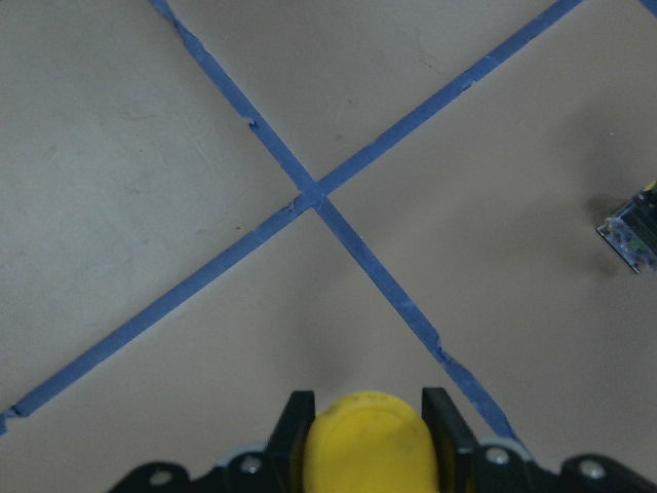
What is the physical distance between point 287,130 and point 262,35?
6.8 cm

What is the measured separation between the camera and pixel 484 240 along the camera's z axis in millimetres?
263

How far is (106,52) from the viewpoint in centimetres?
29.9

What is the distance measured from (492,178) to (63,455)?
0.906ft

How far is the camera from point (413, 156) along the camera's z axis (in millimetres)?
276

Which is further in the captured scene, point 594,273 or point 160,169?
point 160,169

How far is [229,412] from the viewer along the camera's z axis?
0.815 ft

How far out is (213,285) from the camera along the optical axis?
26.4 centimetres

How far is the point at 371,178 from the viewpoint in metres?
0.274

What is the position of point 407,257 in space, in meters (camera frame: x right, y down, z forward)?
(0.040, 0.008, 0.263)

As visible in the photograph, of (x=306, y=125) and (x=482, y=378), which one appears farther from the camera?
(x=306, y=125)

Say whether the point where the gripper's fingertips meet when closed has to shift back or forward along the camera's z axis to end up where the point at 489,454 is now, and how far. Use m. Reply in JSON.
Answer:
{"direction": "back", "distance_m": 0.047}

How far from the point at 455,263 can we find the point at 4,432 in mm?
258

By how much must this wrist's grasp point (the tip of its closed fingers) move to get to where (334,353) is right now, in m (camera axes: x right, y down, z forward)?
(-0.011, -0.001, 0.093)

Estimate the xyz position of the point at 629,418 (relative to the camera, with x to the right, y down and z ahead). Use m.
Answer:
(0.150, 0.089, 0.240)

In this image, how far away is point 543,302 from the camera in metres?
0.254

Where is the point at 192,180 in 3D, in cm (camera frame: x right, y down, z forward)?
(-8.3, -3.7, 27.8)

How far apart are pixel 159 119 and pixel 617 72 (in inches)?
10.90

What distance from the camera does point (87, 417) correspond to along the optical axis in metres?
0.251

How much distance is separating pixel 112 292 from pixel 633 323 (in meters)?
0.283

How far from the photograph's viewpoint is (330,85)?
28.8 cm

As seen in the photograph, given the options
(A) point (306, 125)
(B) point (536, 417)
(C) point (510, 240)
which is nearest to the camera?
(B) point (536, 417)

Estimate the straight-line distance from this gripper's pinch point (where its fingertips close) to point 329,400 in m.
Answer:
0.091

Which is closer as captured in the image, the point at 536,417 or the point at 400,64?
the point at 536,417

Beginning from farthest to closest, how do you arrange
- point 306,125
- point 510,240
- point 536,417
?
point 306,125
point 510,240
point 536,417

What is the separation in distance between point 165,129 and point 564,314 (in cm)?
25.0

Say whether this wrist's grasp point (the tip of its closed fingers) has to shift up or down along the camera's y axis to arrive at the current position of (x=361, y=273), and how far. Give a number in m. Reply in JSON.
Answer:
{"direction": "up", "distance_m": 0.043}
